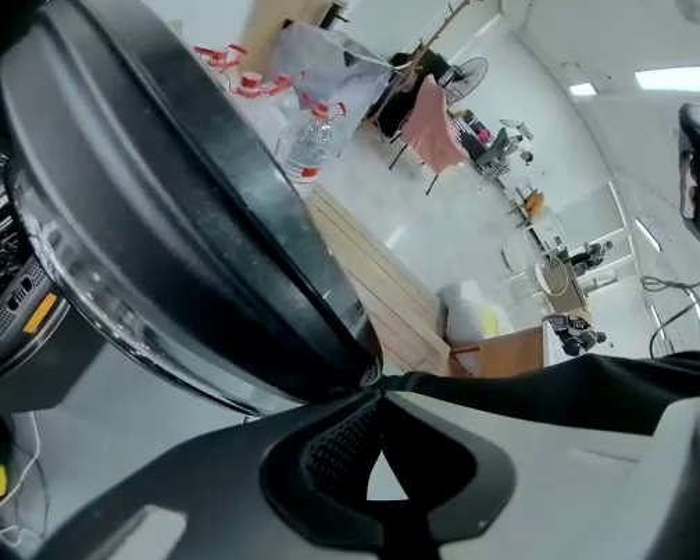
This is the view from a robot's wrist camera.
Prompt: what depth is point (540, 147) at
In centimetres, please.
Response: It's 273.7 centimetres away.

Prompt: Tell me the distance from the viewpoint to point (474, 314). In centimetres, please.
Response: Roughly 111.9 centimetres from the viewpoint.

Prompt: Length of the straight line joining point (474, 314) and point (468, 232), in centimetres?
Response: That's roughly 149.7 centimetres.

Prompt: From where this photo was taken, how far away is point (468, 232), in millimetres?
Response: About 2217 millimetres from the camera.

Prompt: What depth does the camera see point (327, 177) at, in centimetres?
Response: 145.2 centimetres from the camera.

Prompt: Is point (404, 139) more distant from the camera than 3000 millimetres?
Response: Nope

